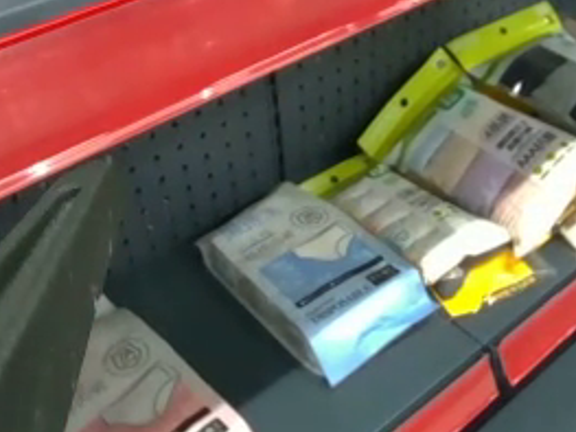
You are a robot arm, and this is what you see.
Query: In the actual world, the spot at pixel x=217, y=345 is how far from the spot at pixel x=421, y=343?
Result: Approximately 18.1 centimeters.
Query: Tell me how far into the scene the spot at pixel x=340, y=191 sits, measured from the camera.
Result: Approximately 75.9 centimeters.
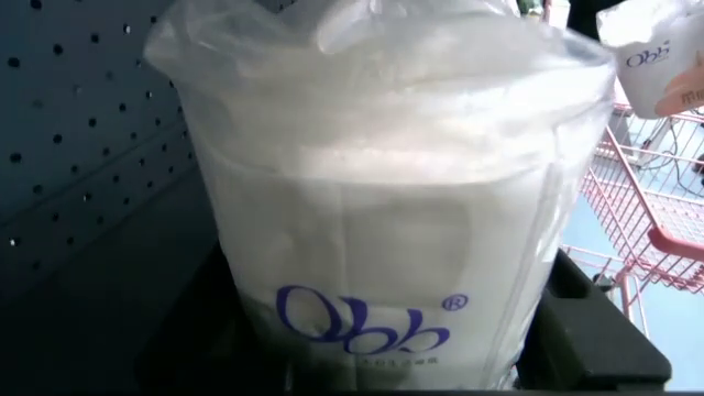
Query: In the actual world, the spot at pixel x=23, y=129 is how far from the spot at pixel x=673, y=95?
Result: Approximately 67.3 centimeters.
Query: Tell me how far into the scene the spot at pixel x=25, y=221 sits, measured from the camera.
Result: Approximately 24.1 centimeters.
